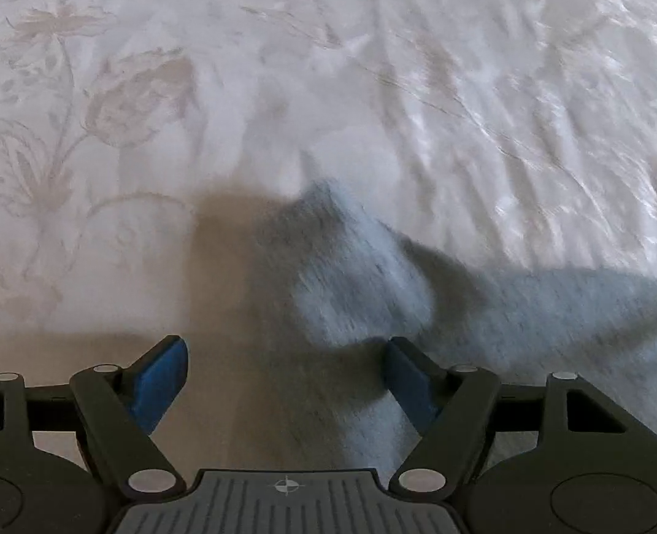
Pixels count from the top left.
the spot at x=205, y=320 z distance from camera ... 14.6 centimetres.
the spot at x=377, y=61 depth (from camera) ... 19.2 centimetres.
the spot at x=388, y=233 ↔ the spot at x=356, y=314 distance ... 3.3 centimetres.
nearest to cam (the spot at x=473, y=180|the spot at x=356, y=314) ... The spot at x=356, y=314.
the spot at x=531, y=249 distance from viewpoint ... 17.3 centimetres.
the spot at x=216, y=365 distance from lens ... 14.3 centimetres.
